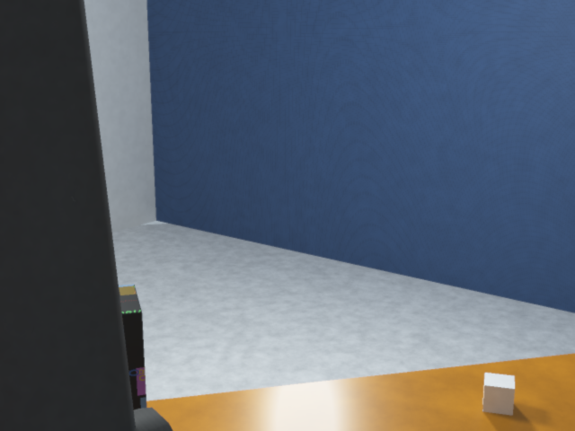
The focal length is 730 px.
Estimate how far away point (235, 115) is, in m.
4.621
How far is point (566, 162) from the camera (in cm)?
343.5
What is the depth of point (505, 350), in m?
3.130
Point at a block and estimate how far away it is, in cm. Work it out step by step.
Position in the image: (499, 393)
Opposite edges: (497, 412), (500, 374)
Apparent size = sqrt((500 - 497)^2 + (412 - 374)^2) = 38 px
True size: about 4.1 cm
Distance from the camera = focal length * true size / apparent size = 730 * 4.1 / 38 = 78.8 cm
